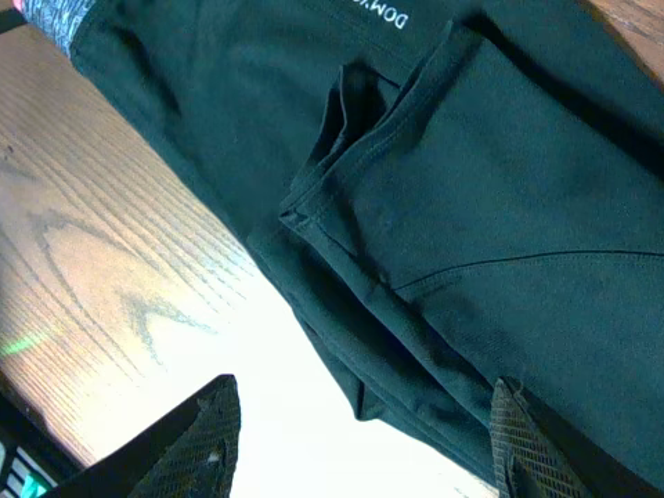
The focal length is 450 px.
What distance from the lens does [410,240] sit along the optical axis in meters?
0.228

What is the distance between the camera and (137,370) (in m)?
0.344

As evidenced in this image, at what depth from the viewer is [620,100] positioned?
0.184 m

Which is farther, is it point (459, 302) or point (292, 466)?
point (292, 466)

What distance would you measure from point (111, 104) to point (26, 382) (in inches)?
10.21

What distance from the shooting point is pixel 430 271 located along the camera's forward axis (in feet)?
0.737

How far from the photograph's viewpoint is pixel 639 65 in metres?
0.182

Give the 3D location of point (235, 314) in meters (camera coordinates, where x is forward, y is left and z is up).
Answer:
(0.296, 0.061, -0.043)

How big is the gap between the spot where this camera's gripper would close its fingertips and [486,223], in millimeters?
140

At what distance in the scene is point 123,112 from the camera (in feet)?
0.983

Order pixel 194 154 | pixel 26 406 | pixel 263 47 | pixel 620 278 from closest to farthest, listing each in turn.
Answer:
pixel 620 278 < pixel 263 47 < pixel 194 154 < pixel 26 406

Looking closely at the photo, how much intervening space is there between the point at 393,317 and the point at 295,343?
0.077m

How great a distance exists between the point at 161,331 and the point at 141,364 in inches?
1.40

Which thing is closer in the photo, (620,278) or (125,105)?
(620,278)

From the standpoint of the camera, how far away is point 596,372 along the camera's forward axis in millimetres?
193

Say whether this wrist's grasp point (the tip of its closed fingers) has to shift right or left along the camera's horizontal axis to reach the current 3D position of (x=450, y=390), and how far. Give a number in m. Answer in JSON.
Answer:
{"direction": "right", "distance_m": 0.052}

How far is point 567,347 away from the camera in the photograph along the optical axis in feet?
0.649

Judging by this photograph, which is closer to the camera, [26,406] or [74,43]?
[74,43]

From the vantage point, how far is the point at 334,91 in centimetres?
23.2

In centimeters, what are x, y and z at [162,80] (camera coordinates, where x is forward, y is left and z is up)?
(28.6, 10.4, 10.4)

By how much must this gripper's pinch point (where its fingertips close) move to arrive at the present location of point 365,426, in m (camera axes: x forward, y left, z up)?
(0.175, -0.014, -0.072)

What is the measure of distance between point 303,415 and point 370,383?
70 millimetres

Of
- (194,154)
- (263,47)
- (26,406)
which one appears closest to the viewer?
(263,47)

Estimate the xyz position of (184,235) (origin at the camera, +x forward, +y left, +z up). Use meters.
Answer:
(0.303, 0.096, 0.009)

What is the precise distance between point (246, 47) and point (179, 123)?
0.066 meters

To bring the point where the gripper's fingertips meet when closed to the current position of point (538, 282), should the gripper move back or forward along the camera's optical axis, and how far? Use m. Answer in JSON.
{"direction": "forward", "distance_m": 0.106}

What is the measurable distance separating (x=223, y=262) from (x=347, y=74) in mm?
141
